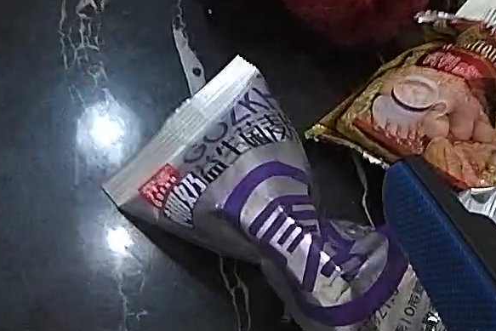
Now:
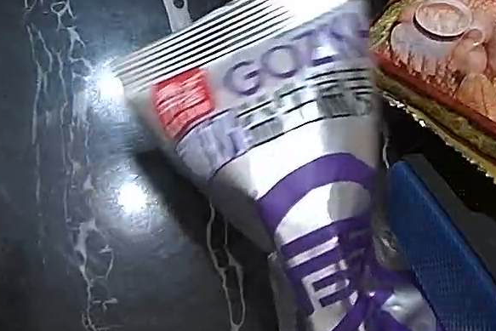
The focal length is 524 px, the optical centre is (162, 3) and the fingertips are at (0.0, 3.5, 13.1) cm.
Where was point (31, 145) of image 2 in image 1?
[74, 187]
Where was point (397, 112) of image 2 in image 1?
[375, 168]
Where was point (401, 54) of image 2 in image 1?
[380, 120]
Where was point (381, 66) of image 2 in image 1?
[363, 130]
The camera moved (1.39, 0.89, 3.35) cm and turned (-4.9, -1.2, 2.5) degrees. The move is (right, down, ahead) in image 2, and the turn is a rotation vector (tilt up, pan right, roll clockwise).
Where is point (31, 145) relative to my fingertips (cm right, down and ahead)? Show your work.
Same point in image 1: (74, 187)
Lens distortion: large, but it has little effect on this depth
Corrected for the turn = (74, 187) rotated by (4.9, 1.2, -2.5) degrees = (94, 141)
Parallax in x = 94 - 31 = 63 px
Pixels from centre = 94 - 162 = -68 px
Depth = (focal length * move right - pixels from centre * move ahead) / parallax = (524 * 1.39 - (-68) * 3.35) / 63 = (728.36 - (-227.8)) / 63 = 956.16 / 63 = 15.2 cm
Right of the camera ~ -4.0 cm
Down from the camera ~ 4.3 cm
From the fingertips = (right, down, depth) - fingertips = (-4.0, 4.3, 15.2) - (0.0, 3.5, 13.1) = (-4.0, 0.8, 2.1) cm
Between the fingers? no
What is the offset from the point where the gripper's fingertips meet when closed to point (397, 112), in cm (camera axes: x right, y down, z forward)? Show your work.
Same point in image 1: (375, 168)
Lens distortion: too large to triangulate
Estimated depth ~ 14.9 cm
Right of the camera ~ 7.3 cm
Down from the camera ~ 3.4 cm
From the fingertips = (right, down, depth) - fingertips = (7.3, 3.4, 14.9) - (0.0, 3.5, 13.1) = (7.3, -0.1, 1.8) cm
Between the fingers? no
